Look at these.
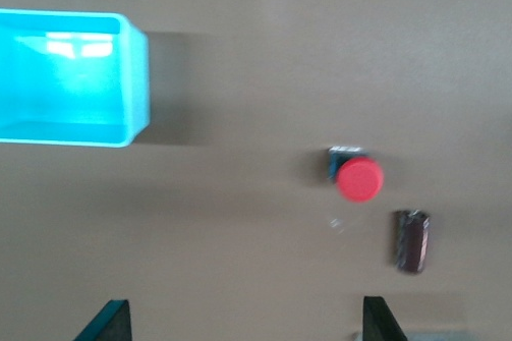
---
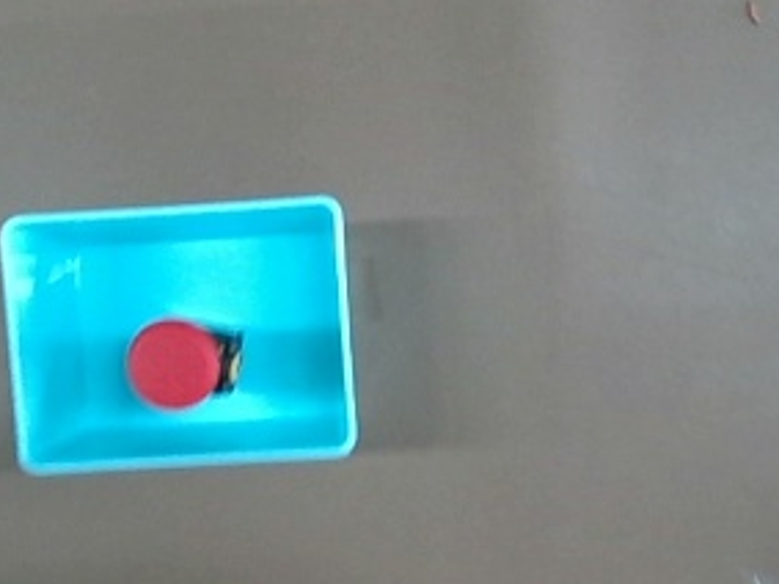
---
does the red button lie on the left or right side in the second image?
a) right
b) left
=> b) left
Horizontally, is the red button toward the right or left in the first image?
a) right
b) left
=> a) right
